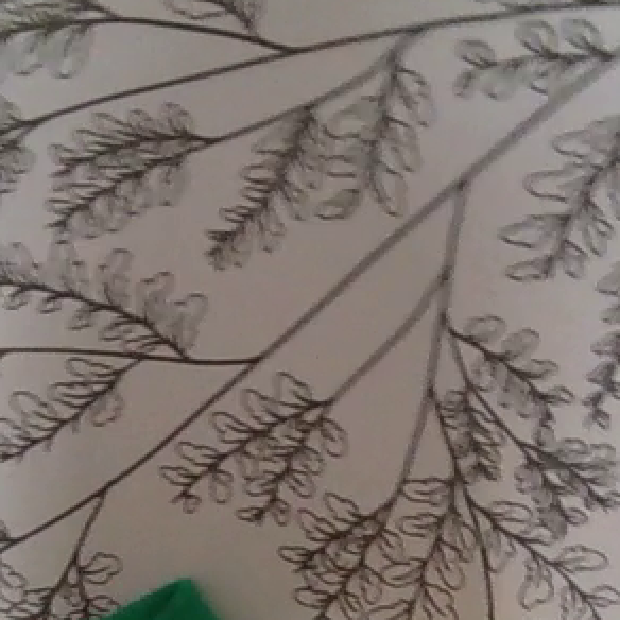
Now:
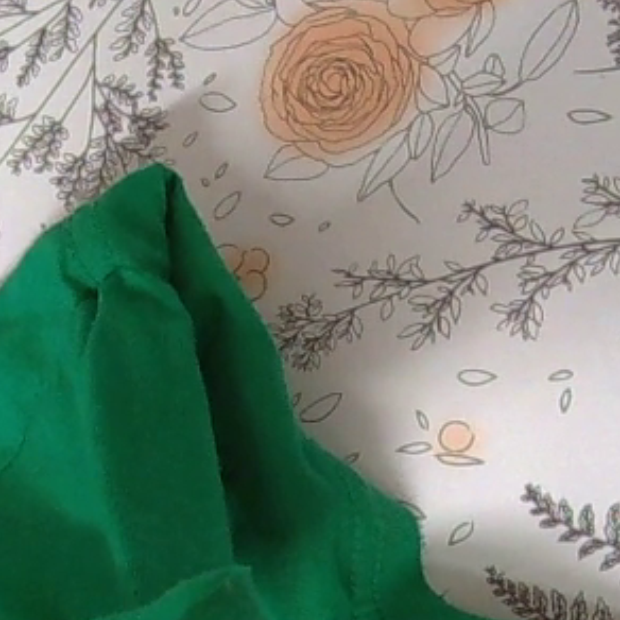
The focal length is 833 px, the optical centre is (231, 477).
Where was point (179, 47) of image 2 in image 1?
out of view
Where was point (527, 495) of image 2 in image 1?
out of view
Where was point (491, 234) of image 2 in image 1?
out of view
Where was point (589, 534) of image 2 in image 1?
out of view
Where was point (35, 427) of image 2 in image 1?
out of view
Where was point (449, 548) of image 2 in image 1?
out of view
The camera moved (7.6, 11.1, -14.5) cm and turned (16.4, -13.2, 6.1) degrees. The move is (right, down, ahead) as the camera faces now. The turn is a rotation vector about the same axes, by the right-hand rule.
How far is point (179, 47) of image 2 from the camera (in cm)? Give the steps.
Same point in image 1: out of view, so can't triangulate
Depth: about 21.6 cm
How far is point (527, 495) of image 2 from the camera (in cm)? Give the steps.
Same point in image 1: out of view, so can't triangulate
Depth: about 18.2 cm
